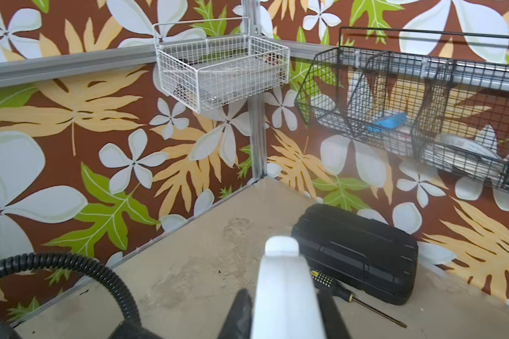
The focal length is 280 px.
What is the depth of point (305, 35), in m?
0.661
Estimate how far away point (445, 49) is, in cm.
47.3
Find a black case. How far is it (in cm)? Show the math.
Location: (349, 246)
Endpoints: (342, 281), (371, 219)
Size in the image = sqrt((371 - 342)^2 + (281 - 219)^2) = 68 px
Real size: about 14.0 cm
Distance = focal length * real size / size in the image = 280 * 14.0 / 68 = 57.6 cm
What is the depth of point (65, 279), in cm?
60.0
